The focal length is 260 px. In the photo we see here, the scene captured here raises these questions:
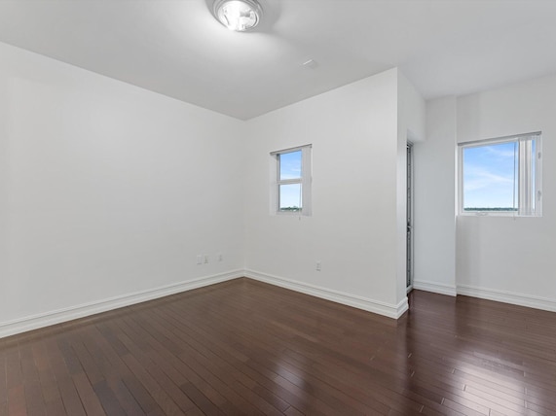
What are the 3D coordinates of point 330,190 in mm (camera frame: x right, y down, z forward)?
(725, -243, 3454)

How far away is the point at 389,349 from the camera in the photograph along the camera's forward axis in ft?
7.13

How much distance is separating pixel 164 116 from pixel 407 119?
327cm

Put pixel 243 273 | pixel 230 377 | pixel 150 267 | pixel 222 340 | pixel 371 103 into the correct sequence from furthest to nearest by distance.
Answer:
pixel 243 273, pixel 150 267, pixel 371 103, pixel 222 340, pixel 230 377

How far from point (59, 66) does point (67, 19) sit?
0.87 meters

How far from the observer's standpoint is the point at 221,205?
14.5 feet

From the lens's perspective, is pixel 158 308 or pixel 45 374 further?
pixel 158 308

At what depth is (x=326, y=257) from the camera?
350 centimetres

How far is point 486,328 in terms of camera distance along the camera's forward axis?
2.49m

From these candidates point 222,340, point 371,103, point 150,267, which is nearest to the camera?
point 222,340

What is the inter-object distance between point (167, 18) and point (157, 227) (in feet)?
8.10

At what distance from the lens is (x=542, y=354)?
2.03 metres

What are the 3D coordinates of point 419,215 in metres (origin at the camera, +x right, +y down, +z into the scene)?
(2.13, 0.11, 3.75)

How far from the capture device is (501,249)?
10.4ft

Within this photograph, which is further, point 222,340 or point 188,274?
point 188,274

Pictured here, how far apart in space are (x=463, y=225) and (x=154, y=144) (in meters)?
4.45

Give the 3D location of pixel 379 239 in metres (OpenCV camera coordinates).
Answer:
(1.20, 0.37, 2.96)

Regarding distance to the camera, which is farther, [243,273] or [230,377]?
[243,273]

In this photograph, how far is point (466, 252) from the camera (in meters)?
3.42

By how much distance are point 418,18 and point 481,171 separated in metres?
2.42

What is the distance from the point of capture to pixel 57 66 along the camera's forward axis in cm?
289

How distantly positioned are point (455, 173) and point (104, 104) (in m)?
4.60

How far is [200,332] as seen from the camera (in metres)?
2.57
